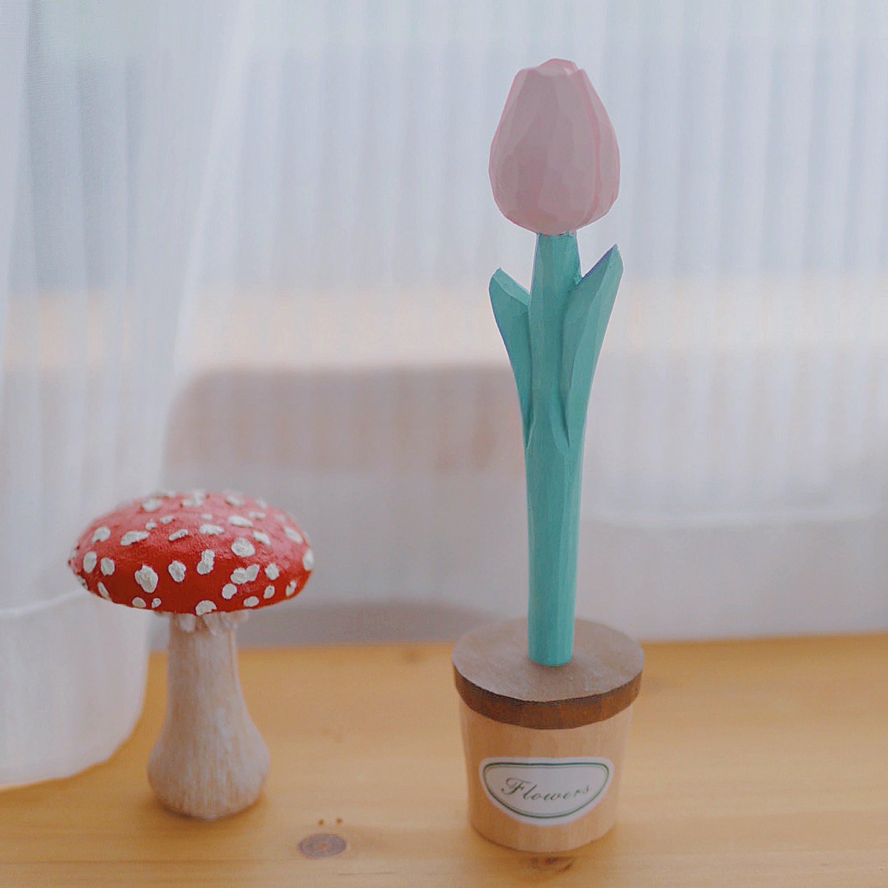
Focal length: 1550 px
the teal wooden stem seen at column 554, row 416 maximum length: 0.093m.
object length the wooden flower pot: 0.052m.
the wooden flower pot grasp width: 0.036m.
the carved mushroom ornament width across: 0.046m.
the teal wooden stem seen at column 554, row 416 aperture needed: 0.013m.
